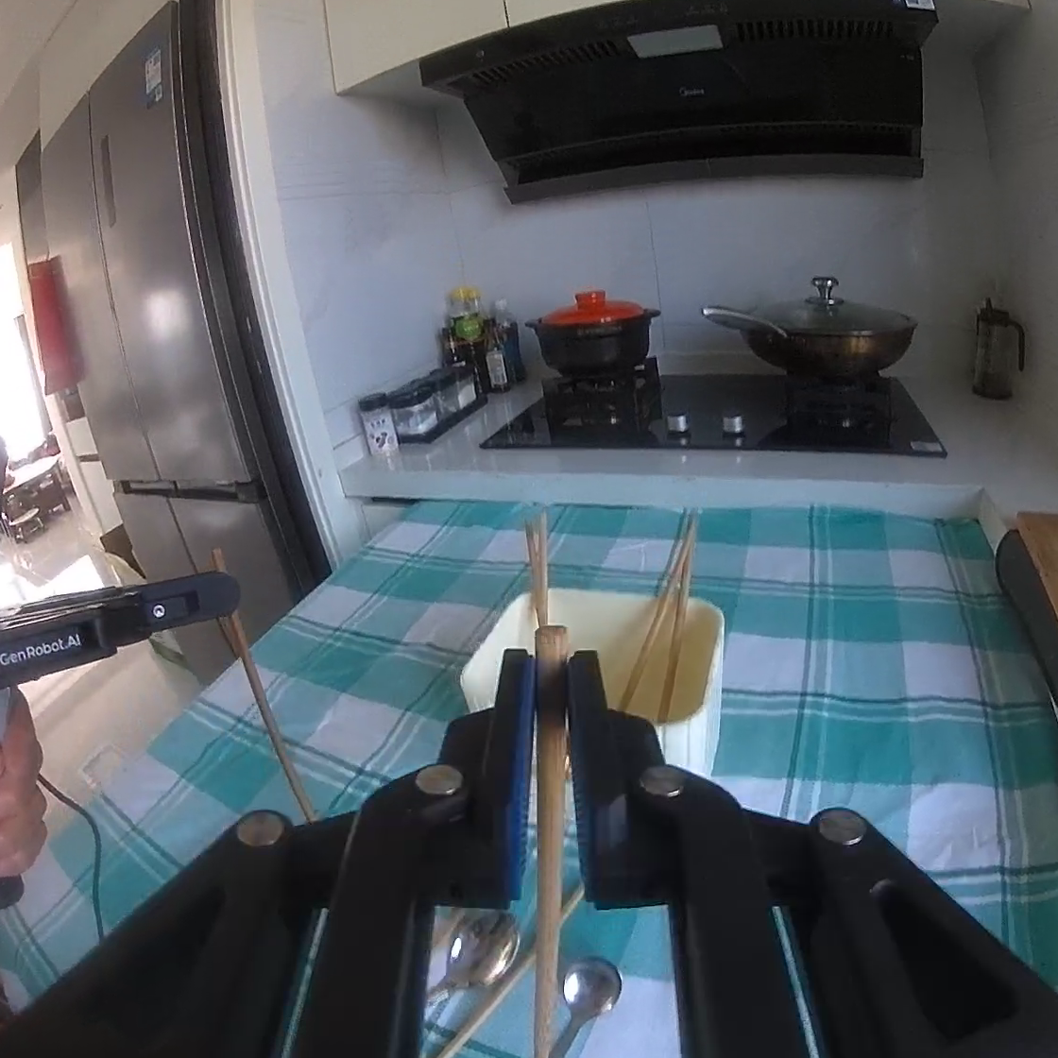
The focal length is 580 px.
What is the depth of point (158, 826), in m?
0.390
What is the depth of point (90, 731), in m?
1.596
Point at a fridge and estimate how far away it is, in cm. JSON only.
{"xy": [169, 414], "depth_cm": 107.2}
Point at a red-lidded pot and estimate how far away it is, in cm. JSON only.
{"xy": [594, 336], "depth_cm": 97.0}
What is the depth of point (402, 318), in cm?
115.1
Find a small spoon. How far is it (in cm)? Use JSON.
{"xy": [485, 942], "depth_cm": 28.6}
